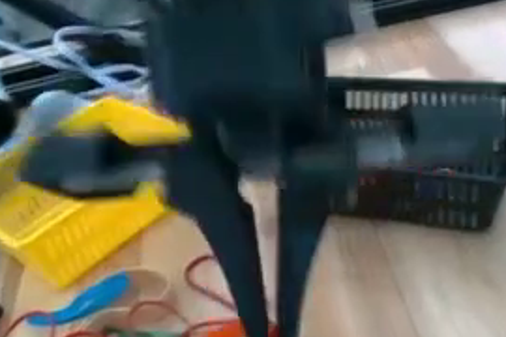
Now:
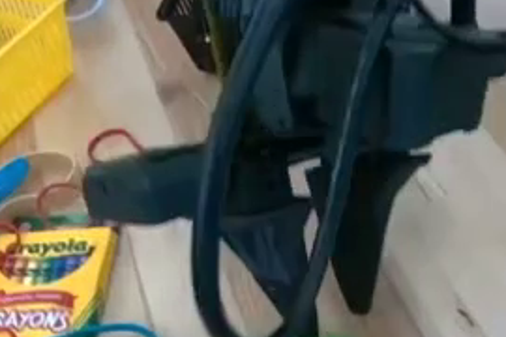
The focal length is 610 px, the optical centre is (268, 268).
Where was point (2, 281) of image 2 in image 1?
out of view
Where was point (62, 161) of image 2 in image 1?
[159, 281]
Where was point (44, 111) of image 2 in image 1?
[151, 232]
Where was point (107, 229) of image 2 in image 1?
out of view
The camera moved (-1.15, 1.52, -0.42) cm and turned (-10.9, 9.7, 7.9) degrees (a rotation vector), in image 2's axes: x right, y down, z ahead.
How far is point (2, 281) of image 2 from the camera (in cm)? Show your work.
Match in image 1: out of view, so can't triangulate
Estimated depth ≈ 33.7 cm
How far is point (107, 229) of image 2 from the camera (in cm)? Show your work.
Match in image 1: out of view, so can't triangulate
Estimated depth ≈ 34.8 cm
